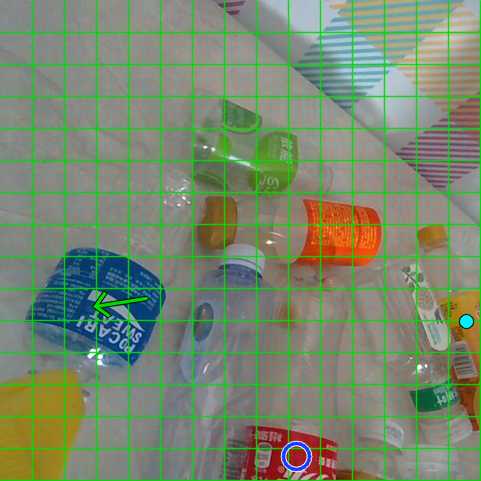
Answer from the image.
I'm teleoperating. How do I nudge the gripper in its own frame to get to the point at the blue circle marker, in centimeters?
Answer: 1.2 cm right; 13.9 cm down; 8.1 cm forward
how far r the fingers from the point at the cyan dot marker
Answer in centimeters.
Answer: 34.0 cm
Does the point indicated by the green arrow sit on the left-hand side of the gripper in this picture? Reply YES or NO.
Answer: YES
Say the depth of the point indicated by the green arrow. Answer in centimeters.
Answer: 18.9 cm
